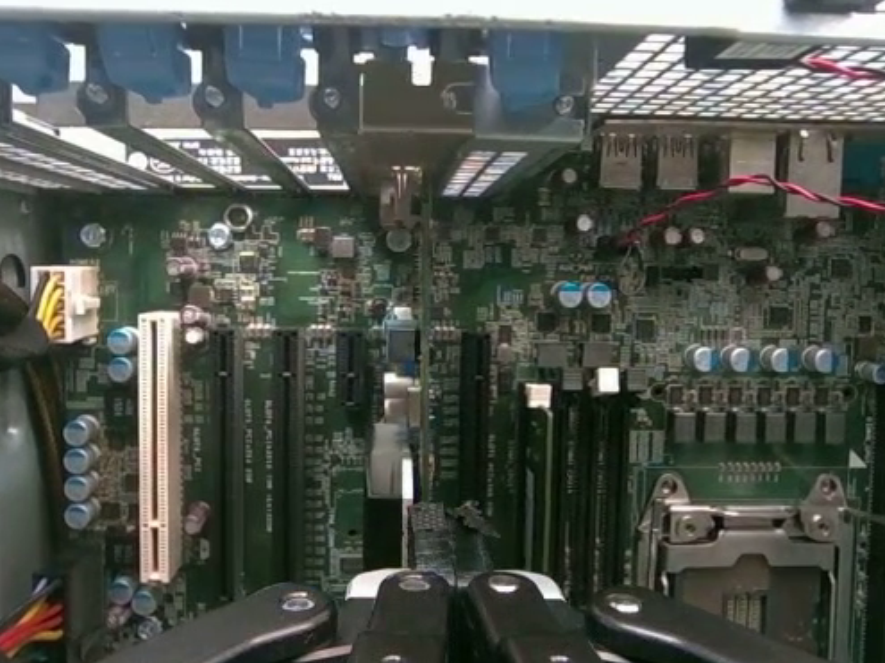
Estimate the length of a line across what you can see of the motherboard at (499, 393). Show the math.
Physical size ≈ 27.4 cm
Edges: (67, 382), (877, 403)
Apparent size = √((877 − 67)² + (403 − 382)²) = 810 px
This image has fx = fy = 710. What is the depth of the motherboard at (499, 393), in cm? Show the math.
Distance from the camera = focal length × physical size ÷ apparent size = 710 × 27.4 ÷ 810 = 24.0 cm
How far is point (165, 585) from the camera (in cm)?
23.4
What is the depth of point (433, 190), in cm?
21.0
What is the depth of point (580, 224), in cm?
22.4
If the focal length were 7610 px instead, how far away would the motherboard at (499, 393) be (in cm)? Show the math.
Distance from the camera = focal length × physical size ÷ apparent size = 7610 × 27.4 ÷ 810 = 257.4 cm
